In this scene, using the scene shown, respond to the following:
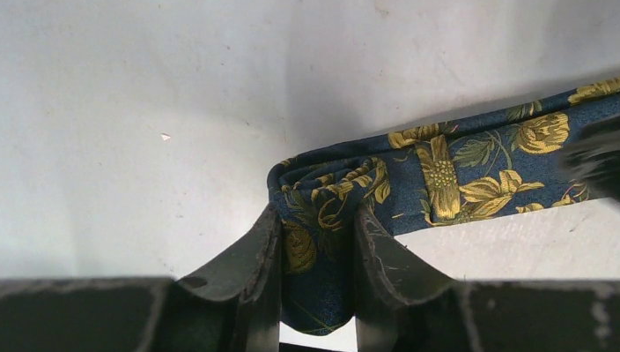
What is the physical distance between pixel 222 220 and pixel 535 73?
0.174m

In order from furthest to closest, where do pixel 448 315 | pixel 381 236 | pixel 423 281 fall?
pixel 381 236 > pixel 423 281 > pixel 448 315

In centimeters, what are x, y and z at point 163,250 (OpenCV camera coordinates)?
(-8.6, 4.4, 22.9)

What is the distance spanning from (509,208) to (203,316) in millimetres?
171

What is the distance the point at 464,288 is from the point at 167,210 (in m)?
0.203

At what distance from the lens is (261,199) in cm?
20.7

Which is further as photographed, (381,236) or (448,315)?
(381,236)

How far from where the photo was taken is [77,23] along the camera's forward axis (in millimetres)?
179

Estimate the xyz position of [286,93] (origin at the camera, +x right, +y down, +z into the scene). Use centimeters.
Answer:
(-1.1, -3.9, 18.2)

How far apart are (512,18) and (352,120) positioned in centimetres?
8.3

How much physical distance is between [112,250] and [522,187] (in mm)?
230

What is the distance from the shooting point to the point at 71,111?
0.198 m

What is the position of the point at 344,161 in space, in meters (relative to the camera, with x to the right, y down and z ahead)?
(0.015, -0.006, 0.165)

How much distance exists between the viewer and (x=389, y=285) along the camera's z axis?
0.070 m

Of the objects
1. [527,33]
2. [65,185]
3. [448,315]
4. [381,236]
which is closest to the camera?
[448,315]

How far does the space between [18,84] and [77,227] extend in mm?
84

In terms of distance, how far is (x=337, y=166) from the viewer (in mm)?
161

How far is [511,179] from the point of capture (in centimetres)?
17.1

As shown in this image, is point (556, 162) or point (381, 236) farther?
point (556, 162)

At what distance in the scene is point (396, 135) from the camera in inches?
7.02

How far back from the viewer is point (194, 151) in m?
0.200

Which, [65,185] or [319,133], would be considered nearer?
[319,133]

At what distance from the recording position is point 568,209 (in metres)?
0.189
